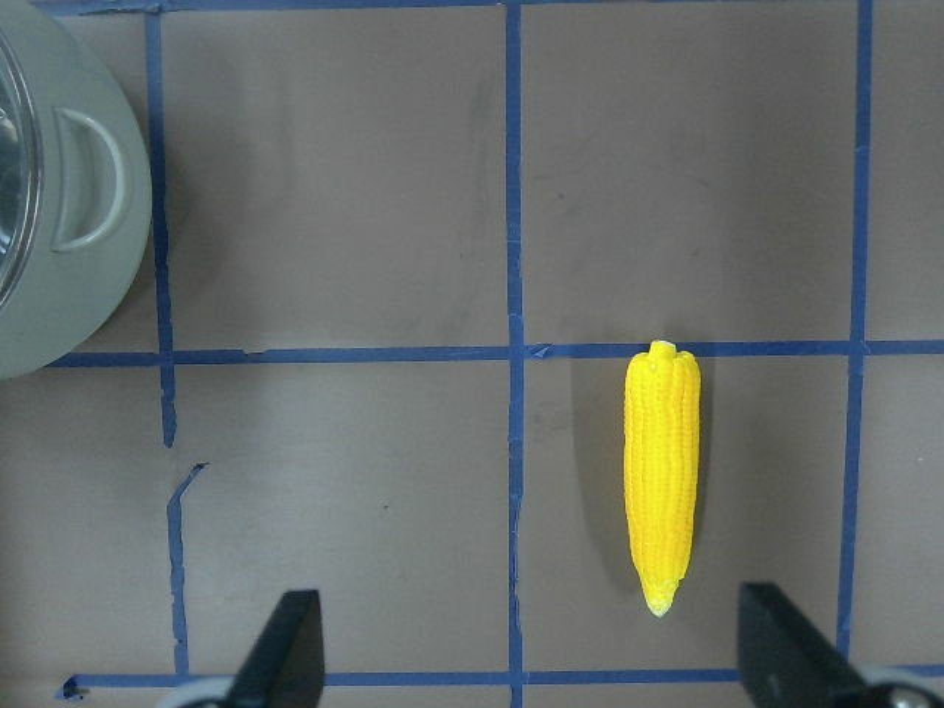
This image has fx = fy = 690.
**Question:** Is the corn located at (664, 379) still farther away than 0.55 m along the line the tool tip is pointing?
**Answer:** no

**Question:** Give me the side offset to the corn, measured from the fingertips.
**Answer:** right: 0.104 m

